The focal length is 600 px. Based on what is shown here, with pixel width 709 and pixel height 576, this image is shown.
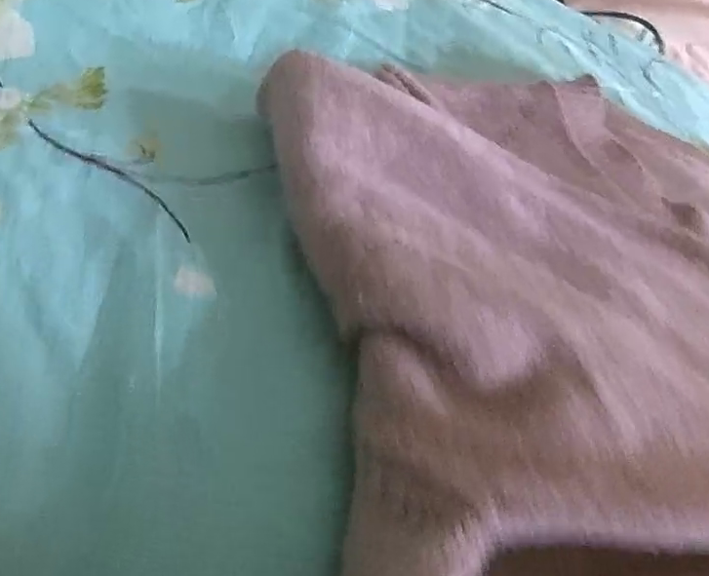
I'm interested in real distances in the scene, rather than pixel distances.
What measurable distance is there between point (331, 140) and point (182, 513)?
0.124m

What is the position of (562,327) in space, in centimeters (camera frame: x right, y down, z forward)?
(5.6, 0.8, 15.7)

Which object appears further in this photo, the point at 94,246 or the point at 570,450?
the point at 94,246

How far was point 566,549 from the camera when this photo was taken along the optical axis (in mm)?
117

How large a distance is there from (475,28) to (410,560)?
0.335m

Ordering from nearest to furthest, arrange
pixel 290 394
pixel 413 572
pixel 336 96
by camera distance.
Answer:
1. pixel 413 572
2. pixel 290 394
3. pixel 336 96

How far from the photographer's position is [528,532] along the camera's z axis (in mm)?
112

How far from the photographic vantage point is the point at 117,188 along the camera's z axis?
0.188 m

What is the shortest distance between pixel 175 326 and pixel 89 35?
194mm

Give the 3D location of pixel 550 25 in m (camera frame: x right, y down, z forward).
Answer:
(0.148, -0.194, 0.394)

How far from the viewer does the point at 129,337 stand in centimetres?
14.6

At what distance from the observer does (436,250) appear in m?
0.169

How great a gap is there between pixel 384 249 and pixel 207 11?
8.05 inches

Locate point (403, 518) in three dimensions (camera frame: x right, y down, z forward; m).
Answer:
(0.011, 0.044, 0.112)

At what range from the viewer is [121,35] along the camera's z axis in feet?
0.875

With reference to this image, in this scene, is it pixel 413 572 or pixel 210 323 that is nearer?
pixel 413 572

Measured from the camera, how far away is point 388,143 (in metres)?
0.200

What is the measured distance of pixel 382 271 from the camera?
0.157 meters

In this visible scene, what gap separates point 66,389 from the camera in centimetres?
13.0

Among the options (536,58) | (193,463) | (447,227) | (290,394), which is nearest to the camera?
(193,463)

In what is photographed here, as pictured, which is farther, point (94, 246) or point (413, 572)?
point (94, 246)

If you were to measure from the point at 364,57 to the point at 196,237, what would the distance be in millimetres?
170

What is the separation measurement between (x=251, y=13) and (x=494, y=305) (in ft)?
0.739
